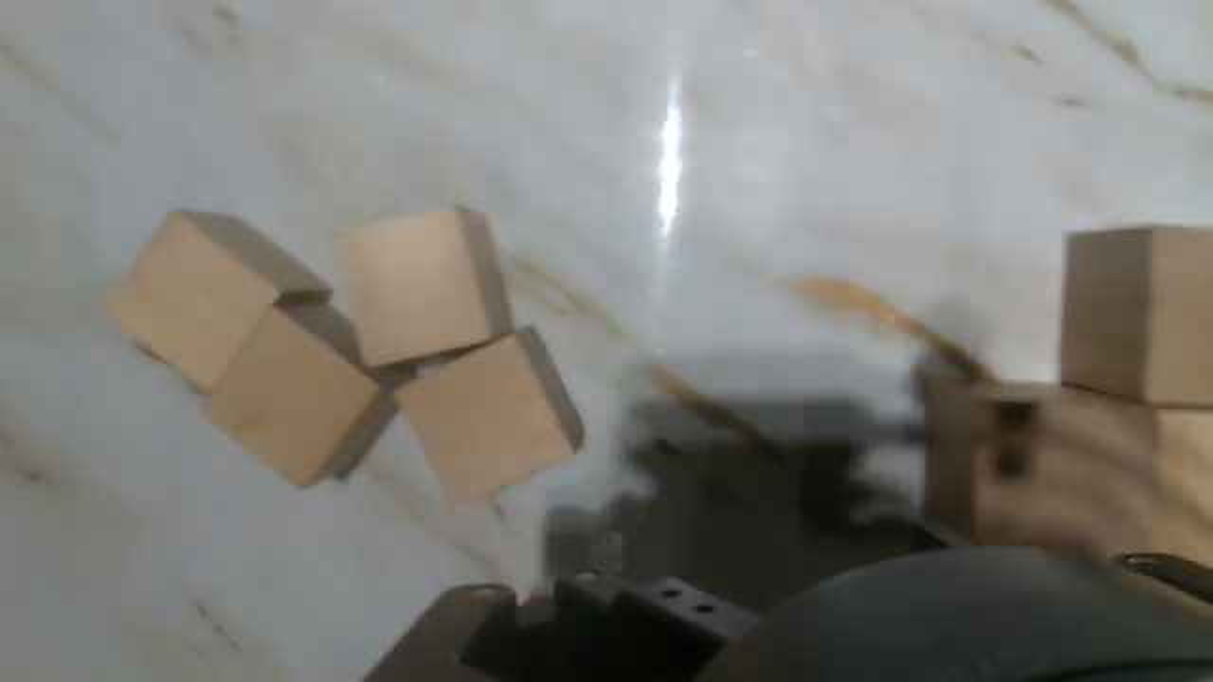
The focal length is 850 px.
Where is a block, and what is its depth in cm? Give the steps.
Location: (213, 273)
Opposite edges: (169, 363), (262, 236)
Size in the image = sqrt((262 - 169)**2 + (363 - 236)**2) = 157 px
Actual size ~ 6.2 cm
Depth = focal length * actual size / size in the image = 850 * 6.2 / 157 = 33.6 cm
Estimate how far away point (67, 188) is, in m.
0.364
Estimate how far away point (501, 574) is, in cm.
36.2
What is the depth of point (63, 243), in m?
0.366
